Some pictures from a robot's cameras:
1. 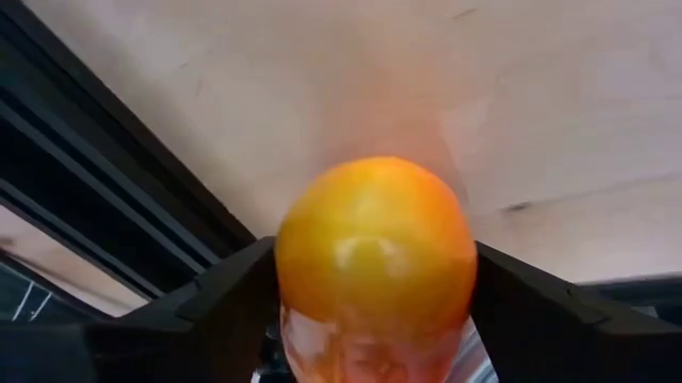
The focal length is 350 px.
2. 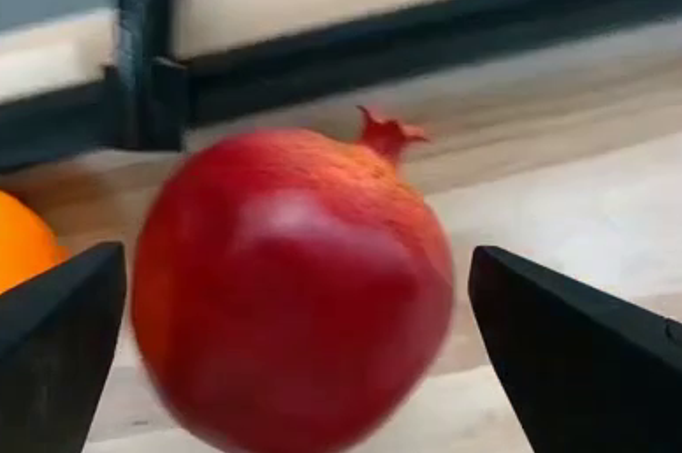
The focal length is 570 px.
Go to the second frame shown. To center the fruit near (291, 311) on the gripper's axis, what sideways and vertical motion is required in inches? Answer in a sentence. To aim the arm at the fruit near (291, 311), jog it 0.1 inches left and 0.4 inches down.
